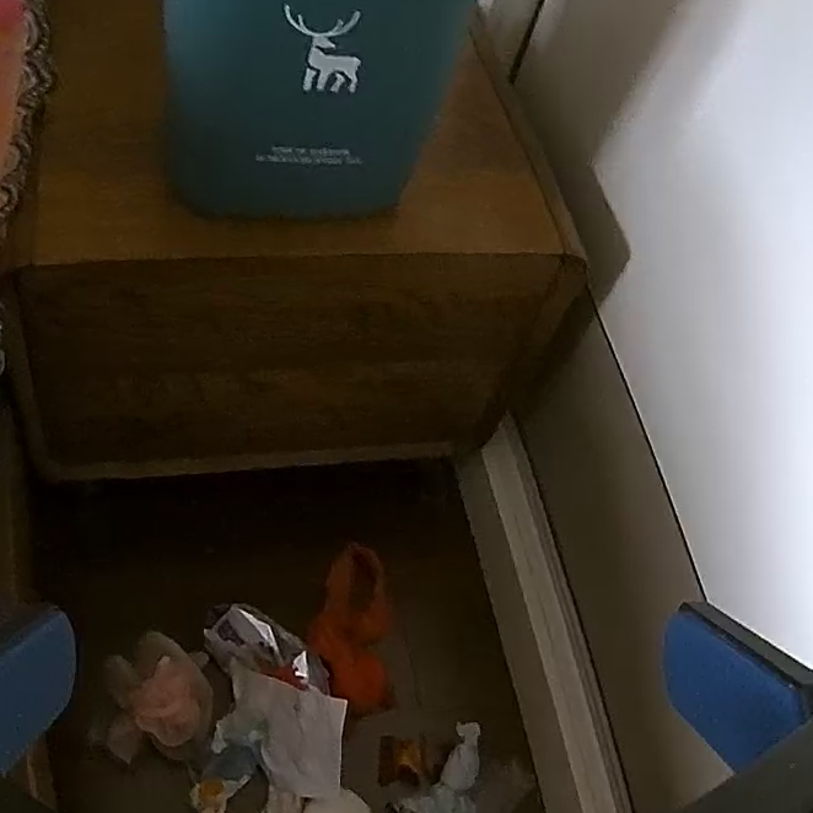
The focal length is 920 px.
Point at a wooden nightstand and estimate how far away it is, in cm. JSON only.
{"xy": [87, 237], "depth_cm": 64.5}
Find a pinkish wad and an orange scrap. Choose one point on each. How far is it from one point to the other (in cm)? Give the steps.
Pinkish wad: pixel (161, 692), depth ≈ 82.3 cm
Orange scrap: pixel (354, 630), depth ≈ 94.3 cm
Gap across the image ≈ 18.4 cm
Depth gap = 94.3 - 82.3 = 12.0 cm
Total distance = √(gap across the image² + depth gap²) = √(18.4² + 12.0²) = 22.0 cm
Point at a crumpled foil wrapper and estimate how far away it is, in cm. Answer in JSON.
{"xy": [259, 642], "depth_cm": 89.8}
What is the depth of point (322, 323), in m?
0.757
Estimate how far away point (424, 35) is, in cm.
54.8
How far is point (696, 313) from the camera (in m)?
0.708
